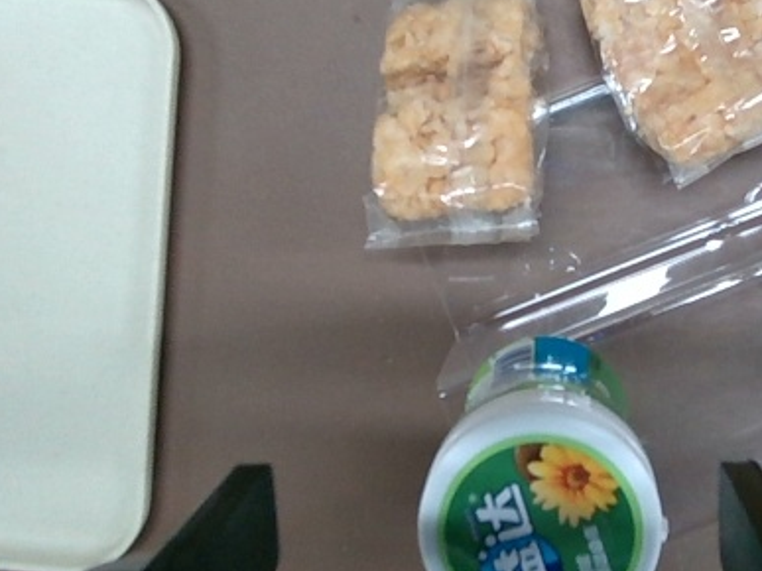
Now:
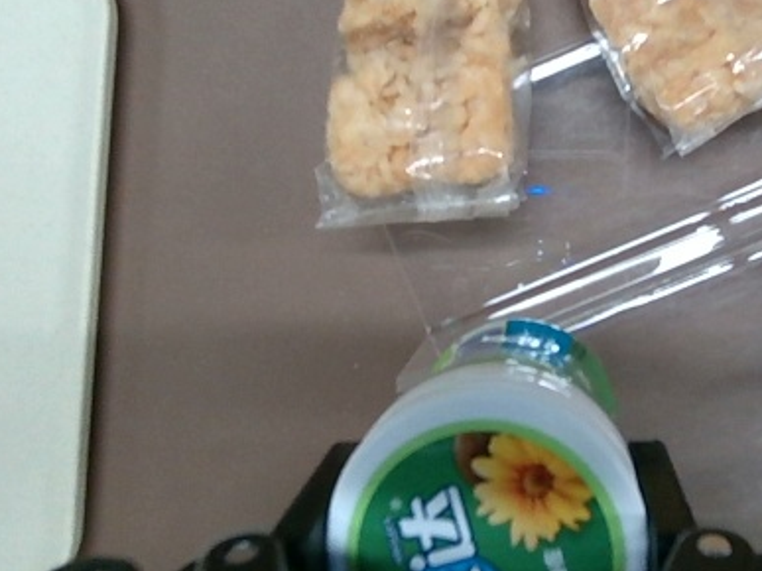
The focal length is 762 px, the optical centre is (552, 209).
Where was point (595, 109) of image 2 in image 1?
[605, 141]
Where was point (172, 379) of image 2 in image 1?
[228, 370]
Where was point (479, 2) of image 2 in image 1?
[504, 50]
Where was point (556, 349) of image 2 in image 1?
[576, 367]
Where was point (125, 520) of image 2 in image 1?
[186, 492]
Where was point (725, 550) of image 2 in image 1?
on the gripper
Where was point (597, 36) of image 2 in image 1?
[607, 79]
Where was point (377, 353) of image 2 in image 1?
[408, 350]
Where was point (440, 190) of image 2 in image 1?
[471, 216]
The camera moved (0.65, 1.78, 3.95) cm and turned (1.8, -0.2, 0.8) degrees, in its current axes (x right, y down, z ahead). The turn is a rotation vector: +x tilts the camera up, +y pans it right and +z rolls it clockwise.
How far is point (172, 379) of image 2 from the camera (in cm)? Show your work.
In image 1: (228, 370)
Lens distortion: small
Without the rotation = (228, 370) rotated by (-1.8, 0.2, -0.8) degrees = (231, 399)
Disparity in x = 231 − 172 = 59 px
Pixels from centre = 231 − 552 = -321 px
Depth = (focal length × move right − pixels from centre × move ahead) / disparity = (762 × 0.65 − (-321) × 3.95) / 59 = (495.3 − (-1267.95)) / 59 = 1763.25 / 59 = 29.9 cm
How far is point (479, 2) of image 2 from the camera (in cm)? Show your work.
In image 1: (504, 50)
Lens distortion: small
Without the rotation = (504, 50) rotated by (-1.8, 0.2, -0.8) degrees = (505, 76)
Disparity in y = 76 − 2 = 74 px
Pixels from centre = 76 − 209 = -133 px
Depth = (focal length × move down − pixels from centre × move ahead) / disparity = (762 × 1.78 − (-133) × 3.95) / 74 = (1356.36 − (-525.35)) / 74 = 1881.71 / 74 = 25.4 cm
